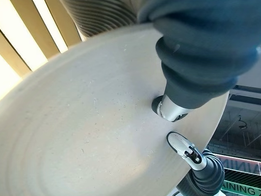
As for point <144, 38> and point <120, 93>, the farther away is point <120, 93>.
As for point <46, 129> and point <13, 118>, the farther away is point <46, 129>.
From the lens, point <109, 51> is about 0.075m away.
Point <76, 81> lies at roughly 0.079m from the camera.
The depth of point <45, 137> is 0.092m.
